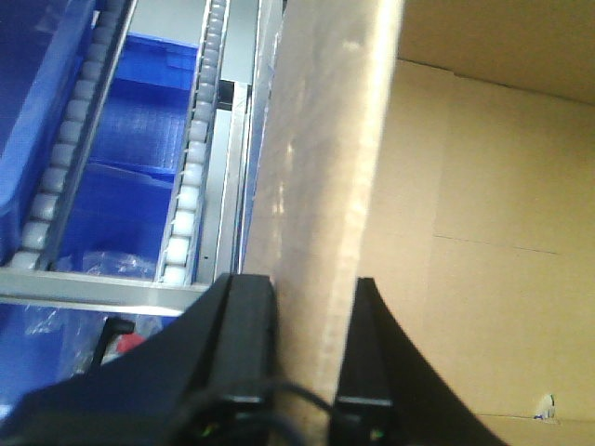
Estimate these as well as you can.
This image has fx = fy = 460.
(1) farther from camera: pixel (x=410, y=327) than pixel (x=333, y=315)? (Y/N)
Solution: Y
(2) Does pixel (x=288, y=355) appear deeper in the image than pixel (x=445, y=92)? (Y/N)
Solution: N
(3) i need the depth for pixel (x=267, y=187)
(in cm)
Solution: 16.2 cm
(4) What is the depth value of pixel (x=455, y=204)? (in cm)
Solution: 36.0 cm
